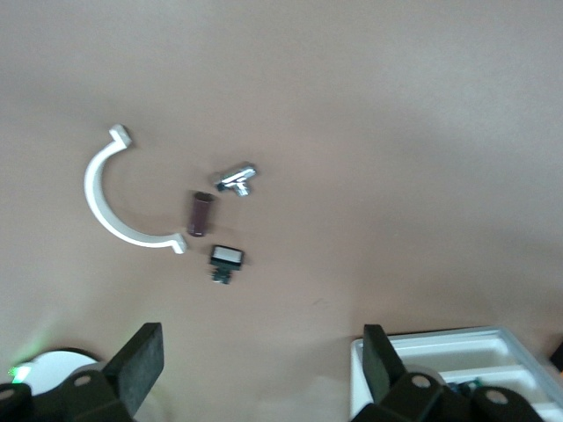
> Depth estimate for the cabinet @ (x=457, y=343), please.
Around 24.2 inches.
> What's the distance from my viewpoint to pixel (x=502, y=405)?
Estimated at 3.6 inches.
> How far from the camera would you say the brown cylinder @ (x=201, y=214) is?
About 19.1 inches.
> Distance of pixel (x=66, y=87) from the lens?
The camera is 17.0 inches from pixel (x=66, y=87).
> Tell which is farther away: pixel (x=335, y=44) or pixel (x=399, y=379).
Pixel (x=335, y=44), by depth.
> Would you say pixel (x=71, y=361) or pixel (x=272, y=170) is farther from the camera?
Pixel (x=71, y=361) is farther.
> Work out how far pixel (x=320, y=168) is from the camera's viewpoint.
Roughly 19.1 inches from the viewpoint.
